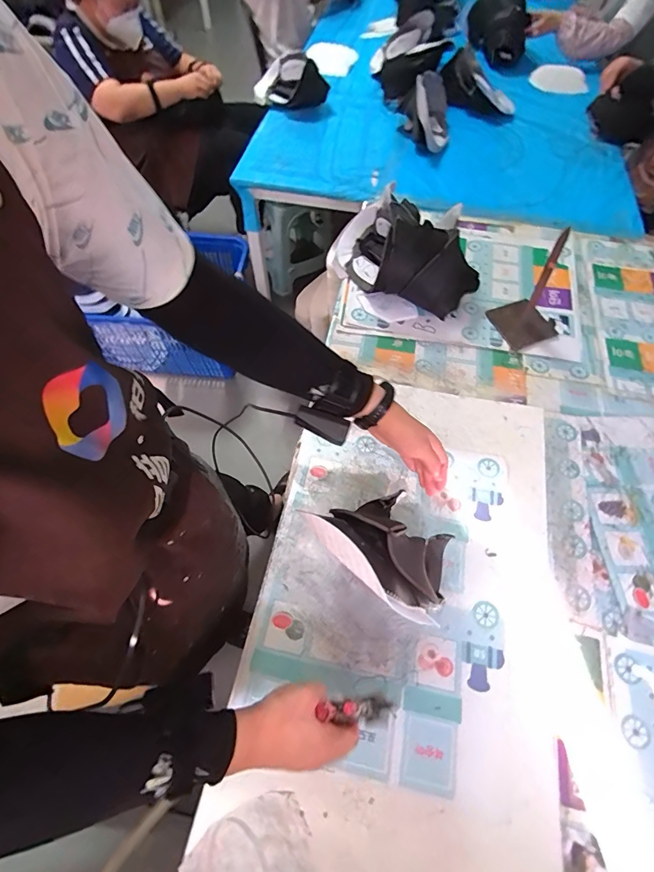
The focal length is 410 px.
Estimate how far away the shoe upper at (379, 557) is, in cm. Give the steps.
Edges: (309, 514), (431, 623)
Physical size ≈ 20.6 cm
Apparent size = √((431 - 309)² + (623 - 514)²) = 164 px
Distance = focal length · physical size / apparent size = 410 · 20.6 / 164 = 51.5 cm
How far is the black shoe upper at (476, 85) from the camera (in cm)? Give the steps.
Edges: (458, 49), (511, 118)
Physical size ≈ 29.0 cm
Apparent size = √((511 - 458)² + (118 - 49)²) = 87 px
Distance = focal length · physical size / apparent size = 410 · 29.0 / 87 = 136.7 cm
